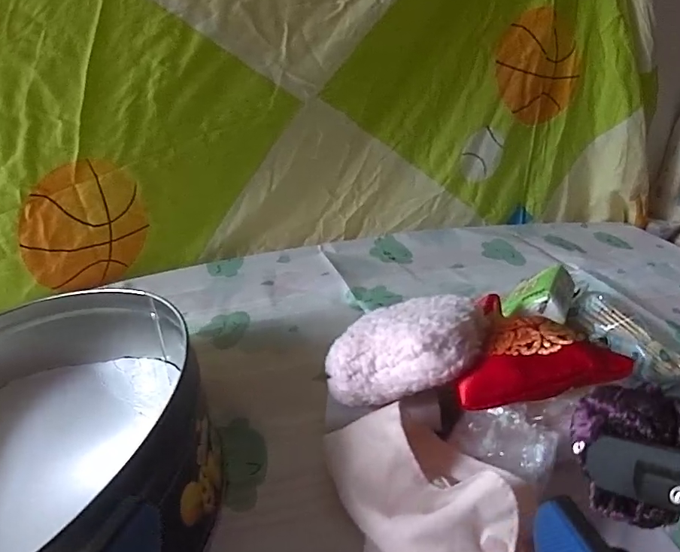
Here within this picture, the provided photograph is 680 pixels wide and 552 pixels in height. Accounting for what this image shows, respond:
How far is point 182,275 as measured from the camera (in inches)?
18.63

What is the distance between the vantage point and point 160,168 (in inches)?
16.82

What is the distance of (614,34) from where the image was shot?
485mm

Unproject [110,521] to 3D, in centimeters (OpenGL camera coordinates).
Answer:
(-5.1, -5.1, -8.1)

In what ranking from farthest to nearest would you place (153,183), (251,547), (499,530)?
(153,183) > (251,547) > (499,530)

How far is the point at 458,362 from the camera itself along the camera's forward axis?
18.2 centimetres

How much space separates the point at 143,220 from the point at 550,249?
1.472 ft

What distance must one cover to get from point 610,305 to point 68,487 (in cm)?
37.1

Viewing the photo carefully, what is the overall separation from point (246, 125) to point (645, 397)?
41.5cm

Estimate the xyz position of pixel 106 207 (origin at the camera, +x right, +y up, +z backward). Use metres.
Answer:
(-0.235, 0.078, -0.423)

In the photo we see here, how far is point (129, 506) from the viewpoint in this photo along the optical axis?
3.45 inches

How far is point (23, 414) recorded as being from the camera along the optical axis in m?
0.259

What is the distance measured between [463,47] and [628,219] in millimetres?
360

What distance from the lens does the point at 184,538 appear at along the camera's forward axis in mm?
152

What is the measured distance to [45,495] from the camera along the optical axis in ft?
0.632

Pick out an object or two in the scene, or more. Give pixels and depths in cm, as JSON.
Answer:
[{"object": "round tin", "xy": [7, 429], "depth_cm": 24.5}]

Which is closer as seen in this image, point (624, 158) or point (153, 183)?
point (153, 183)

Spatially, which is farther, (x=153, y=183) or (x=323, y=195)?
(x=323, y=195)
